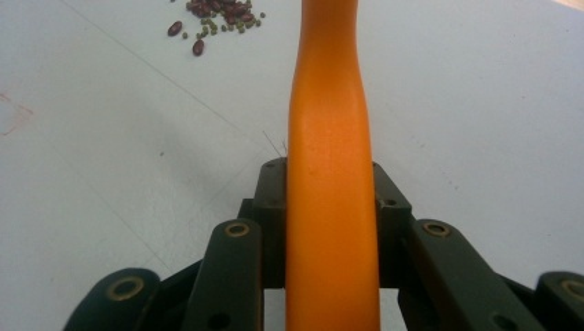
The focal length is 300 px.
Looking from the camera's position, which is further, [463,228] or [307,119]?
[463,228]

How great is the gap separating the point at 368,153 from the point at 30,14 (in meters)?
0.347

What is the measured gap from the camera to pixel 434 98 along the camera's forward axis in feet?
0.736

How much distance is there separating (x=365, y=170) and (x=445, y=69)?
8.07 inches

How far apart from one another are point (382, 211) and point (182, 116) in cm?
17.8

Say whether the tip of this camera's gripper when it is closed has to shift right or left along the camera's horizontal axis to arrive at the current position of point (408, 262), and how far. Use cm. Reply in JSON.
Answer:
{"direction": "right", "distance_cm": 2.0}

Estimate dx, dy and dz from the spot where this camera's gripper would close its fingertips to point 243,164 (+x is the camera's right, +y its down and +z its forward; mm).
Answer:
(-40, -9, 85)

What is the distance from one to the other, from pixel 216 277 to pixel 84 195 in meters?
0.173

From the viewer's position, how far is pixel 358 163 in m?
0.081

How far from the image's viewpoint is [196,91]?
0.746 ft

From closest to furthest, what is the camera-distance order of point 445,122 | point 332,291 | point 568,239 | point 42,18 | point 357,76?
point 332,291, point 357,76, point 568,239, point 445,122, point 42,18

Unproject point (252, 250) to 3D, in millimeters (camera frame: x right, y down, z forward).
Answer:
(-8, 18, 66)

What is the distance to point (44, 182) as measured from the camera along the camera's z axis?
19.0 centimetres

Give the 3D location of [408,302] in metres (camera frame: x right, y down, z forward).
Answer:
(0.029, 0.034, 0.074)

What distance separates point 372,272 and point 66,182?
0.202 m

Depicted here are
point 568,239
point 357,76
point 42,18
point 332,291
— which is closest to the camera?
point 332,291

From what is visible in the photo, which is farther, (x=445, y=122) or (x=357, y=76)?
(x=445, y=122)

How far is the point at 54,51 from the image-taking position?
0.814 ft

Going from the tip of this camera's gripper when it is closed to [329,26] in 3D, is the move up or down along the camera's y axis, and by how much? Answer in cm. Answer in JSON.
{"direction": "up", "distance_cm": 5.1}

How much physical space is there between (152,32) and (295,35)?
126mm

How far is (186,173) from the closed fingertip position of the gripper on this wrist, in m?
0.112

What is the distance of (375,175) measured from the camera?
0.305 ft

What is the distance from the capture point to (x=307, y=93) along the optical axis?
0.089 m

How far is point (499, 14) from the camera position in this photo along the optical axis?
0.273 m

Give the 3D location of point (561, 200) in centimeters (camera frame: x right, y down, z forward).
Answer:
(16.9, 2.1, 18.5)

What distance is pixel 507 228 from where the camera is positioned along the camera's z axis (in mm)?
177

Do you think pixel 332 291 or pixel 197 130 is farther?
pixel 197 130
